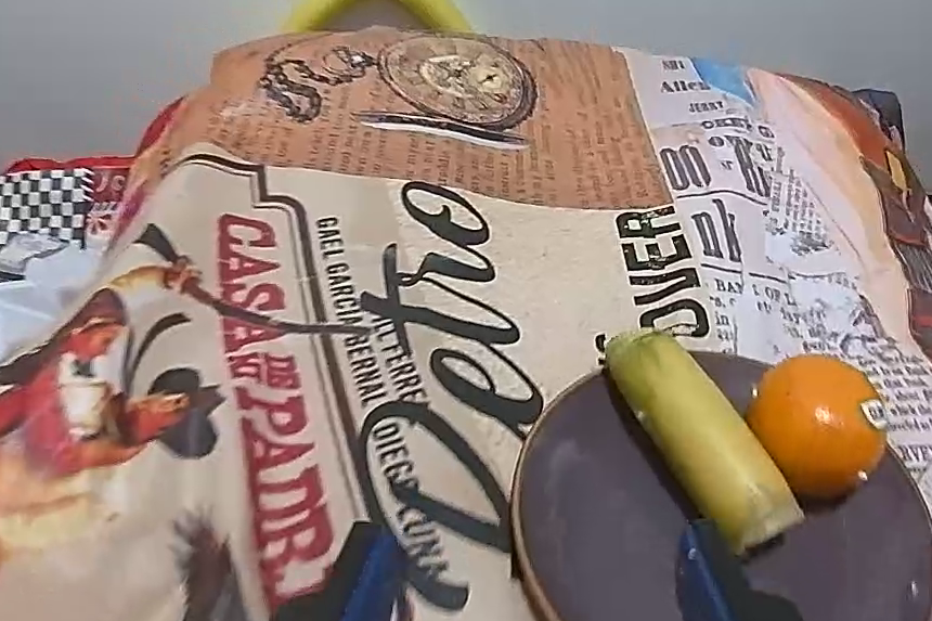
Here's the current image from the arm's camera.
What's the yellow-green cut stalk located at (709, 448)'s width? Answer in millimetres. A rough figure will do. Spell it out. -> Thirty-eight millimetres
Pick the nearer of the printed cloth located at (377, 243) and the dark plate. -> The dark plate
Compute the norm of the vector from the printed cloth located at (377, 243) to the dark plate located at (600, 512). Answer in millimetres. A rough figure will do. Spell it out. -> Two hundred fifteen millimetres
